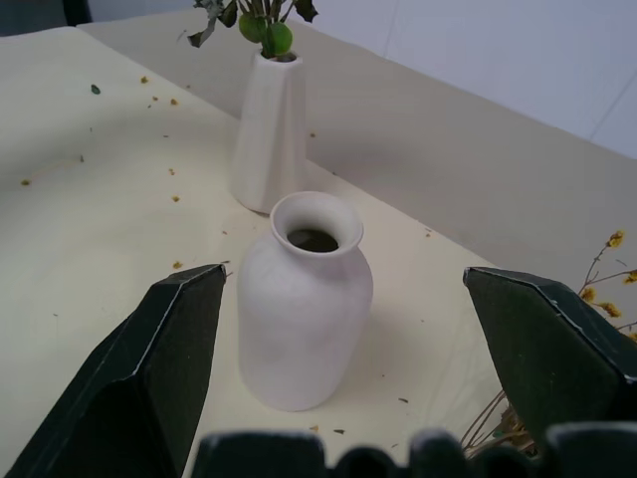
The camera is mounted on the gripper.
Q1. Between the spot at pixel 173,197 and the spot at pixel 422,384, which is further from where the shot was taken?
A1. The spot at pixel 173,197.

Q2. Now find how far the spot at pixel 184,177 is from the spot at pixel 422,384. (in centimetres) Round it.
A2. 31 cm.

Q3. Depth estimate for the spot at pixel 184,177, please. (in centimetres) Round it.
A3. 42 cm.

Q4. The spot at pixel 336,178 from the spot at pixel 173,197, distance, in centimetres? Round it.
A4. 18 cm.

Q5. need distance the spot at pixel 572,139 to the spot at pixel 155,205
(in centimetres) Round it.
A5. 65 cm.

